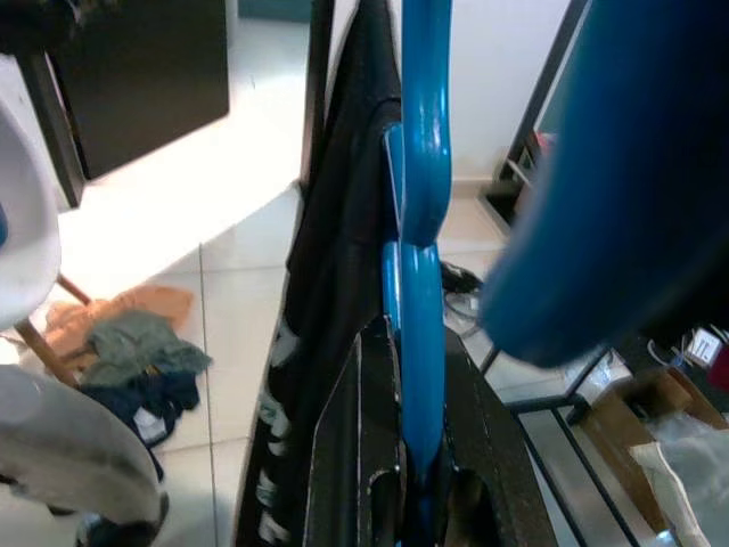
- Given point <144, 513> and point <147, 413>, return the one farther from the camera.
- point <147, 413>
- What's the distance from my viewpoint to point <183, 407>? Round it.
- 108 cm
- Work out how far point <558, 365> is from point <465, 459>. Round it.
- 4 cm
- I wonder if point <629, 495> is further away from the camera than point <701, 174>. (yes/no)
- yes
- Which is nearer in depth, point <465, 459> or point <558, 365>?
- point <465, 459>
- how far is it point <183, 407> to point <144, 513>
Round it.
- 45 cm
